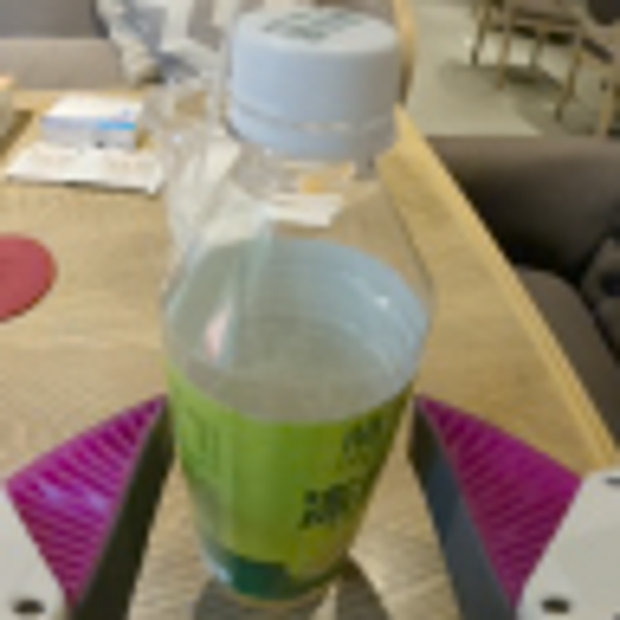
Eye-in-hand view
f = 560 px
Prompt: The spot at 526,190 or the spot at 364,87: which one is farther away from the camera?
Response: The spot at 526,190, by depth.

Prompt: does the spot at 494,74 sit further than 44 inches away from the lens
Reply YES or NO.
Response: YES

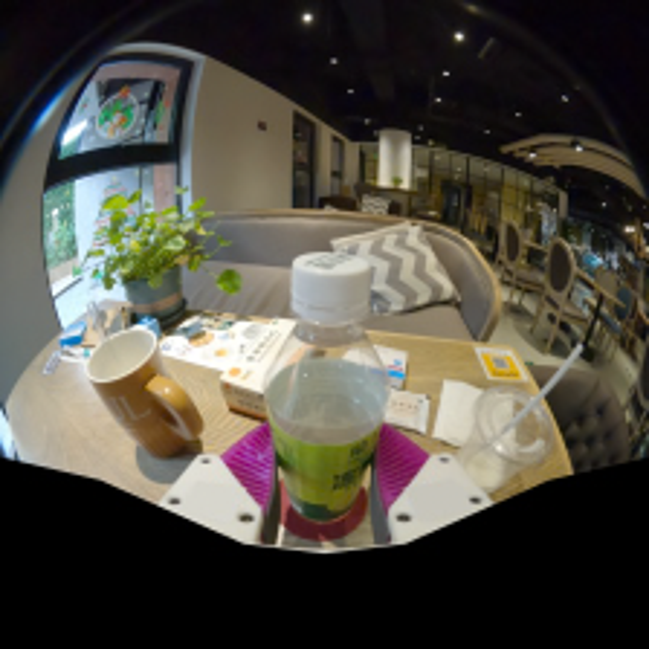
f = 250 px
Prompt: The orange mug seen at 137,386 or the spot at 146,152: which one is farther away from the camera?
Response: The spot at 146,152, by depth.

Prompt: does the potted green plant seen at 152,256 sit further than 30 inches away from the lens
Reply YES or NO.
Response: NO

